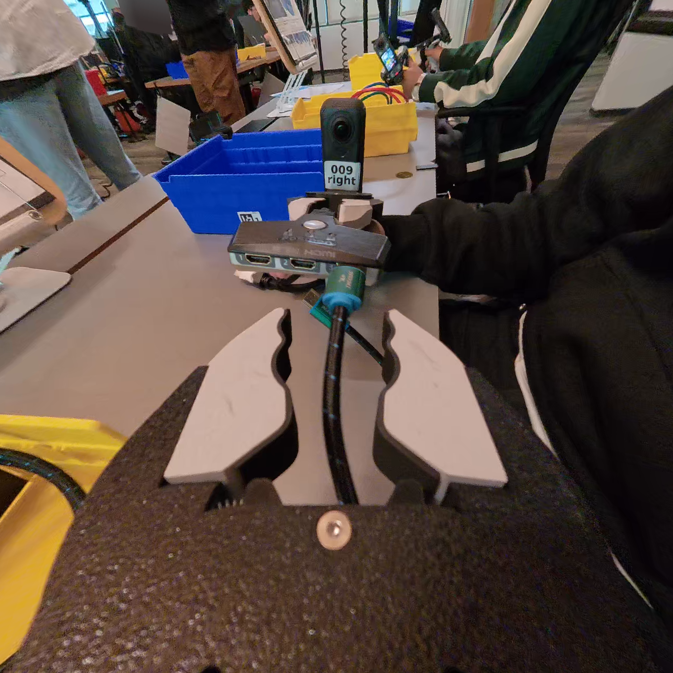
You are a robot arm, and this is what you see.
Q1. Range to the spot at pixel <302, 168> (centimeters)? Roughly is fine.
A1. 57 cm

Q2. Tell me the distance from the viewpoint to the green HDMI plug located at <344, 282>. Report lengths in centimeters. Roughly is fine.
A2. 14 cm

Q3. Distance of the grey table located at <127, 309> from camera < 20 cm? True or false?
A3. False

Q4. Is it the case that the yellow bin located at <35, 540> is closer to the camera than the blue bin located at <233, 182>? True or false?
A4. True

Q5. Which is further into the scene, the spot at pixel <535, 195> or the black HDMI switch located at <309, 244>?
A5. The spot at pixel <535, 195>

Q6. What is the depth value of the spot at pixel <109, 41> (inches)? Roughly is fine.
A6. 144 in

